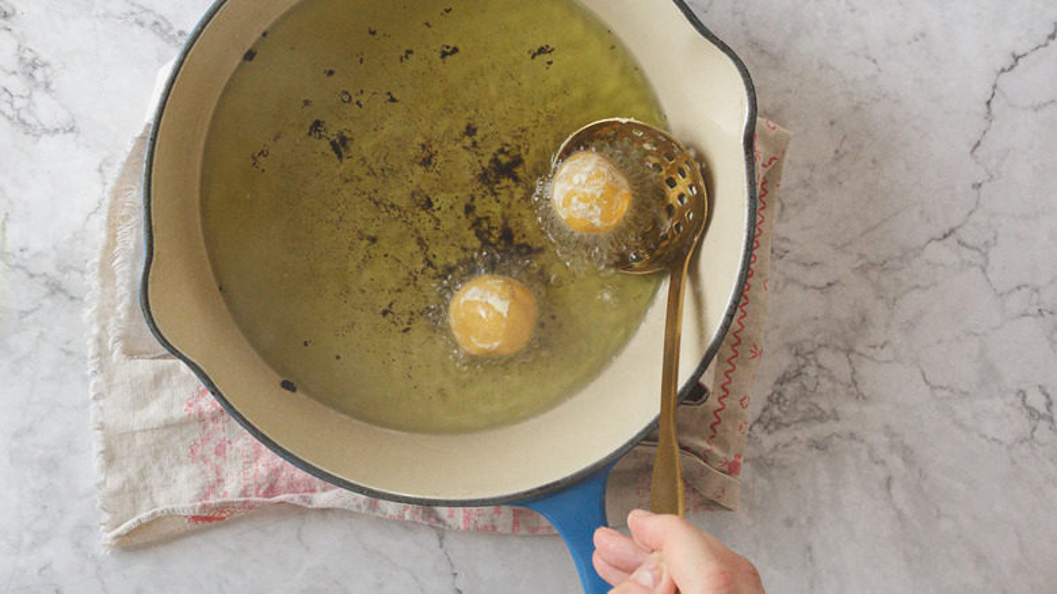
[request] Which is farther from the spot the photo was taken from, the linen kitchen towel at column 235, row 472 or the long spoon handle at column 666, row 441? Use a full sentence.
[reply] As for the linen kitchen towel at column 235, row 472 and the long spoon handle at column 666, row 441, the farther away is the linen kitchen towel.
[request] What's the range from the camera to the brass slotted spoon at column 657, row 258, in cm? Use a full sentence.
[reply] The brass slotted spoon at column 657, row 258 has a depth from the camera of 48.2 centimeters.
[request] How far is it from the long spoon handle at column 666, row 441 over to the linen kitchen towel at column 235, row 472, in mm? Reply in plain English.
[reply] Straight-line distance, the long spoon handle at column 666, row 441 to the linen kitchen towel at column 235, row 472: 215 millimeters.
